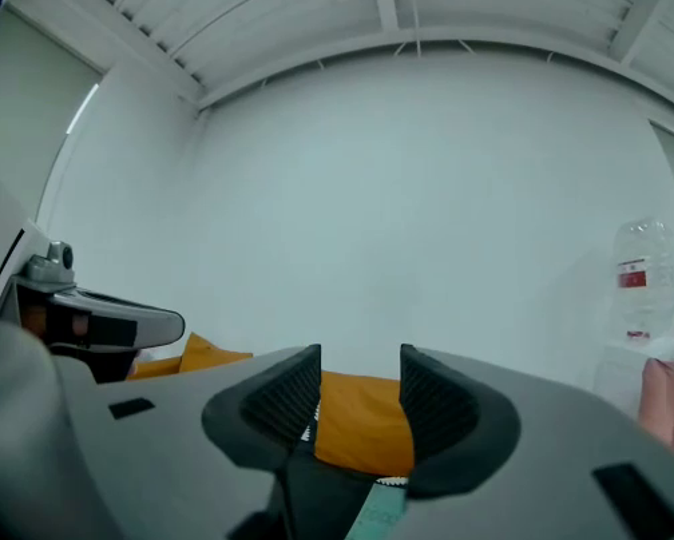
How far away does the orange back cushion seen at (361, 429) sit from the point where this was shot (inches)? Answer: 22.7 in
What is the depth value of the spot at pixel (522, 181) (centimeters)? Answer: 60.3 cm
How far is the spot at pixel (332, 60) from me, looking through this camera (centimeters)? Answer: 103.4 cm
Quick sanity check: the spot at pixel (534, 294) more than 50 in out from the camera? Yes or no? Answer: No
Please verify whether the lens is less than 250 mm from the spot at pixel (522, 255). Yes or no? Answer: No
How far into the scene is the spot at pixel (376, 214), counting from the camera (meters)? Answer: 0.836 m
